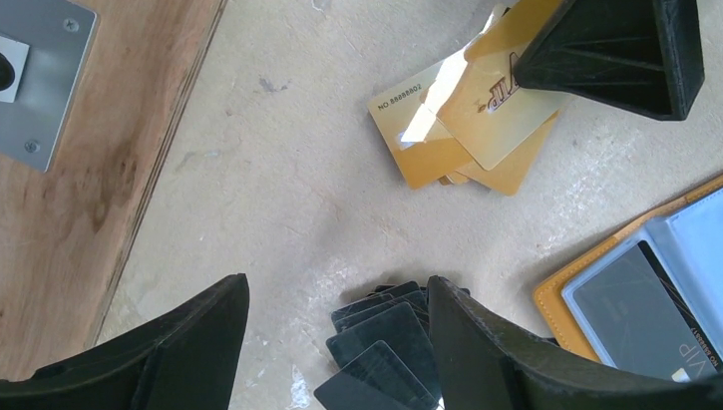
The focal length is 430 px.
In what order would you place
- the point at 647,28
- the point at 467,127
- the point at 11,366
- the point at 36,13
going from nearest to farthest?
1. the point at 647,28
2. the point at 467,127
3. the point at 36,13
4. the point at 11,366

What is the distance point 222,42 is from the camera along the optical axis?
0.253m

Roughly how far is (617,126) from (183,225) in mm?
261

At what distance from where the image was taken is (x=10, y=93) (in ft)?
0.798

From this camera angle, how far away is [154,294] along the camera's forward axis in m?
0.273

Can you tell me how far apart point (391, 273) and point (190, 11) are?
189 millimetres

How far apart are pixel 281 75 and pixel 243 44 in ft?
0.095

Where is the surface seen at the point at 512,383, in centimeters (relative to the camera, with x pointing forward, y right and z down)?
(6.9, 2.5, 2.9)

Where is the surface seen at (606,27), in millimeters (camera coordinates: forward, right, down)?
(165, 94, -68)

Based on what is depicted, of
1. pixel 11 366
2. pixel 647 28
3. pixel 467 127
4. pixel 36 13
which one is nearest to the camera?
pixel 647 28

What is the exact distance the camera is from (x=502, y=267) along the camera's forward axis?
25.1 centimetres

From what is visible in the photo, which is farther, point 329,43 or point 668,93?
point 329,43

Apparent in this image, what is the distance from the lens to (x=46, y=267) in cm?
26.5

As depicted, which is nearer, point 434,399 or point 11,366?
point 434,399

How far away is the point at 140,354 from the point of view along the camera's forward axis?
0.079 metres

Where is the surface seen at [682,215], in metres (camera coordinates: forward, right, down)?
(0.229, 0.173, 0.006)

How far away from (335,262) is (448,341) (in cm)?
15.2

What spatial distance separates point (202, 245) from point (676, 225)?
0.894ft

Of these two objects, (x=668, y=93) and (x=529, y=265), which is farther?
(x=529, y=265)

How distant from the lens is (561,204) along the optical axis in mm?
245

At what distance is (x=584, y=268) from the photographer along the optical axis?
231mm

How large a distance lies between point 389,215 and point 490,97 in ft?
0.282

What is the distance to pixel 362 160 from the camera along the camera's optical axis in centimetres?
25.3
